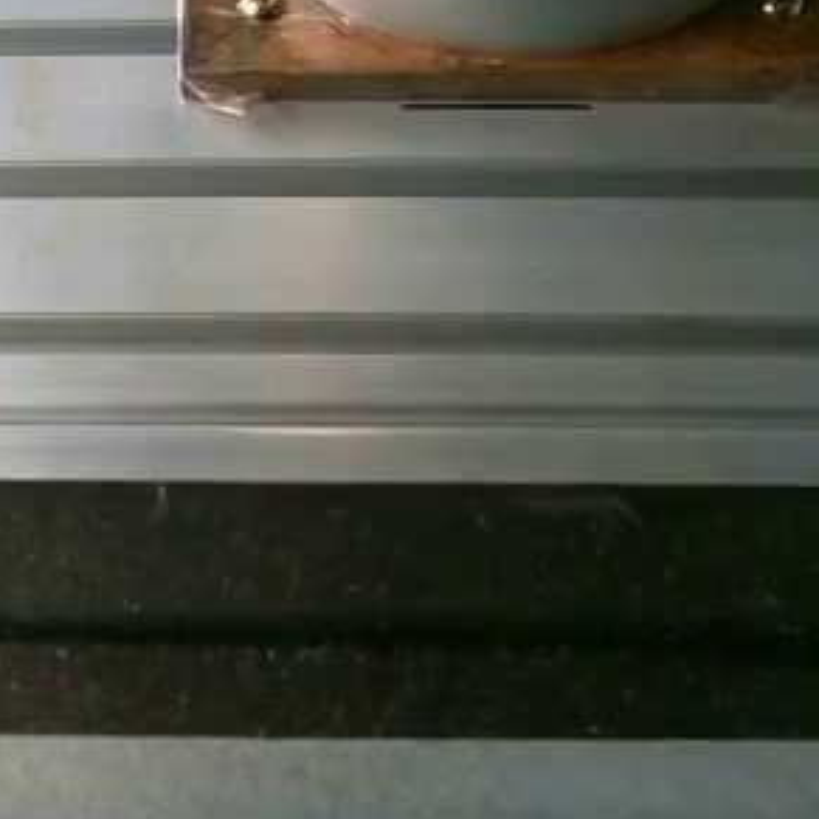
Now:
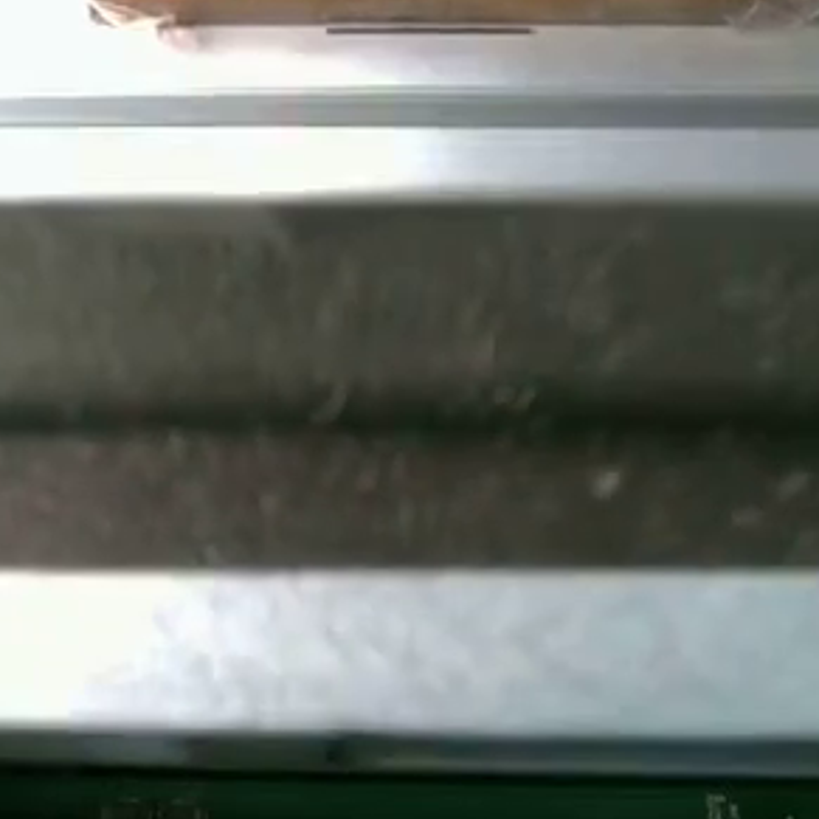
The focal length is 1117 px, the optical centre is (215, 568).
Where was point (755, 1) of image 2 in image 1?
[797, 83]
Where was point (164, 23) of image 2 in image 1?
[252, 100]
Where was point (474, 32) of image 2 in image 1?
[537, 108]
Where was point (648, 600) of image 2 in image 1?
out of view
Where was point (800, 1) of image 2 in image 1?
out of view
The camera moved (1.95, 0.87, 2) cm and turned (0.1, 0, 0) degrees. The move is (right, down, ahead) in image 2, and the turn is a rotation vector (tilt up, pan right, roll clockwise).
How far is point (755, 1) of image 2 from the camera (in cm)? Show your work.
In image 1: (797, 83)
Lens distortion: too large to triangulate
Depth by eye: about 23.4 cm
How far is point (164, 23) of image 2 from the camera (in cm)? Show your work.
In image 1: (252, 100)
Lens distortion: small
With the camera's turn undone = (252, 100) rotated by (-0.1, 0, 0) degrees = (252, 102)
Parallax in x = 252 - 164 = 88 px
Pixels from centre = 252 - 215 = 37 px
Depth = (focal length * move right - pixels from centre * move ahead) / parallax = (1117 * 1.95 - 37 * 2) / 88 = (2178.15 - 74) / 88 = 2104.15 / 88 = 23.9 cm
